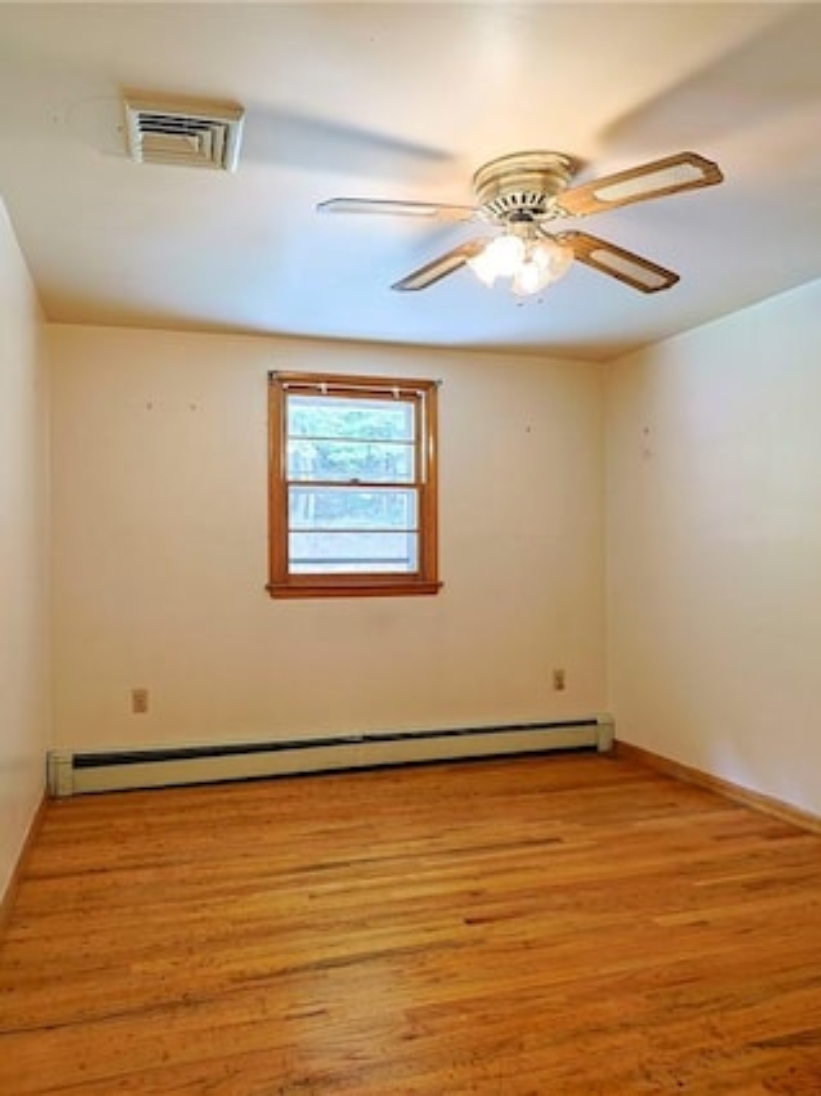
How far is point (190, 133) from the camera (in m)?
1.84
